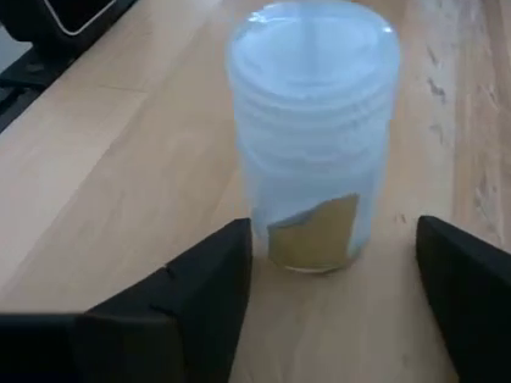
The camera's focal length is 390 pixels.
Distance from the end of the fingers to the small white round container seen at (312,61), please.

About 6.0 centimetres.

